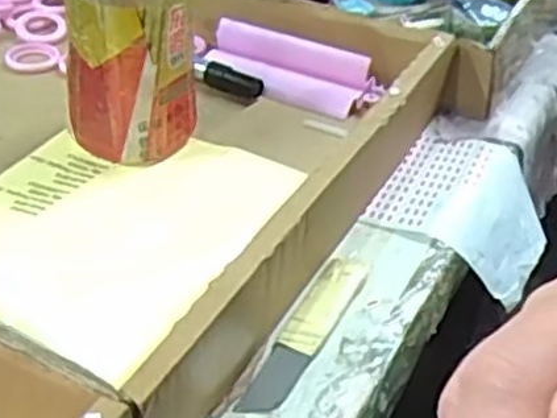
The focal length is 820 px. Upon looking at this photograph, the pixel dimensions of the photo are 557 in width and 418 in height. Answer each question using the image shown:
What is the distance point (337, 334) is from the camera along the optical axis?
38.2cm

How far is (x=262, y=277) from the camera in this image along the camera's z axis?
1.113ft

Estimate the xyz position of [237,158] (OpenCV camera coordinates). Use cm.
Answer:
(-2.4, -2.9, 47.6)

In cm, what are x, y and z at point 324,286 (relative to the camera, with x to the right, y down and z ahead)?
(2.2, 3.8, 40.2)

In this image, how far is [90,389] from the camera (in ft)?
0.90

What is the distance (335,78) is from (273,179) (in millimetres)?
105

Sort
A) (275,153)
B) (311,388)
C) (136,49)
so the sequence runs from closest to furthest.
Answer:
(311,388) → (136,49) → (275,153)

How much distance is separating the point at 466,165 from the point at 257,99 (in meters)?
0.14

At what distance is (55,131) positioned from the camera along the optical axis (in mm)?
490

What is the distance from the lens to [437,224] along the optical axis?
45.4cm

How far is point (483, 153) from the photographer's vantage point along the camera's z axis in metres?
0.51

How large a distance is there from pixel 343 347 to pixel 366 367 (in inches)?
0.57

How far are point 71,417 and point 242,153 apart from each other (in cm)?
22.8

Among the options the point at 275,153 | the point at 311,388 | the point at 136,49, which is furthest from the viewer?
the point at 275,153

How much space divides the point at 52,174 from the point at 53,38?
0.17 m

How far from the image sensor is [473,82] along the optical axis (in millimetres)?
531

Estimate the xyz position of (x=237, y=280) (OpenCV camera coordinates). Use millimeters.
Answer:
(-16, 28, 326)

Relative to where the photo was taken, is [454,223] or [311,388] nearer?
[311,388]

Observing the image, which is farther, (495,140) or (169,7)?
(495,140)

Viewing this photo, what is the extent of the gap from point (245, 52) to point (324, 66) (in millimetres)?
55

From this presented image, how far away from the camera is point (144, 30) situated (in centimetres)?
41.6

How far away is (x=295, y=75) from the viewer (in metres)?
0.55

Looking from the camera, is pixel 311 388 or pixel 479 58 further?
pixel 479 58
